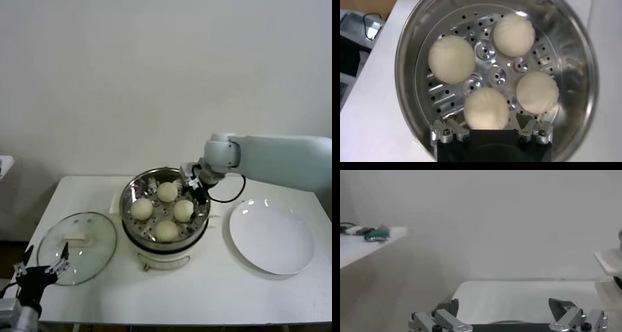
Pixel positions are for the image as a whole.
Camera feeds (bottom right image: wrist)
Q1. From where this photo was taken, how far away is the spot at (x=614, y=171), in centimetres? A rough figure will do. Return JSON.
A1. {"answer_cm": 56}

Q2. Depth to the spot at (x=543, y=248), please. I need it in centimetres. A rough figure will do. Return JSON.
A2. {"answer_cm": 67}

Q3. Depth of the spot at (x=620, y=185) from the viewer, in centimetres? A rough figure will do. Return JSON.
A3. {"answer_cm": 57}

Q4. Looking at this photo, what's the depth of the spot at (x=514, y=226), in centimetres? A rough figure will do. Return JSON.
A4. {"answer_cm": 67}

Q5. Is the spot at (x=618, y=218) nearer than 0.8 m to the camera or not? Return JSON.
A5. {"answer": true}

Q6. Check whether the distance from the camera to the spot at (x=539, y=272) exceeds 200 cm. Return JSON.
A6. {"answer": false}

